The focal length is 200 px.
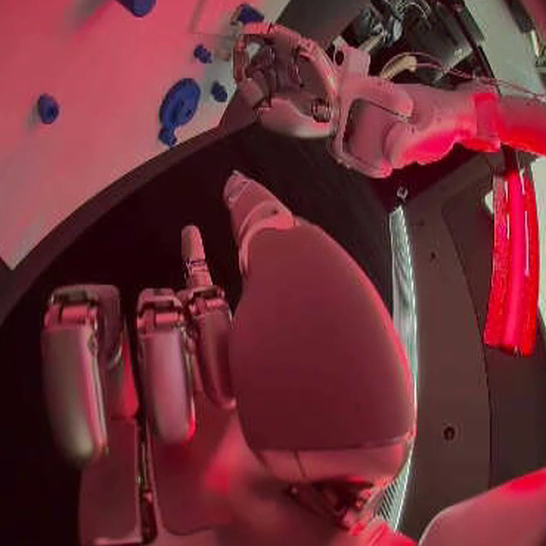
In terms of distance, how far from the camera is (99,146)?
137 millimetres

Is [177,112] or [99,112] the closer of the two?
[99,112]

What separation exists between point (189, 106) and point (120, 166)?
0.355 ft

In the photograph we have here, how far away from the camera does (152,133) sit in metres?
0.205

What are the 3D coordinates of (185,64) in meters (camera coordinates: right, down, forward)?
(-0.091, -0.188, 0.160)

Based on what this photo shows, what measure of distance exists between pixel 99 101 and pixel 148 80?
5.5 cm

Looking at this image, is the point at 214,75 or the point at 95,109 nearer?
the point at 95,109

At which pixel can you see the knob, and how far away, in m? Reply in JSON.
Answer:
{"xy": [179, 106], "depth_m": 0.192}

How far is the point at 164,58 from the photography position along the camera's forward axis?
13.0 centimetres

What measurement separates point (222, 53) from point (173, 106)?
0.088m

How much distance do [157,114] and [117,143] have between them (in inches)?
2.29

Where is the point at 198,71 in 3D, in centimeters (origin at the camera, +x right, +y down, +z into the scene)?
(-8.6, -20.2, 18.7)

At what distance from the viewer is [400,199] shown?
90.16 inches

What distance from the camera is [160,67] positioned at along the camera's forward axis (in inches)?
5.30

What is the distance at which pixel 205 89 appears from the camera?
231mm

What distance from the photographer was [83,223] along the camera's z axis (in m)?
0.199

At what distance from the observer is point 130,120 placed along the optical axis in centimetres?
15.3
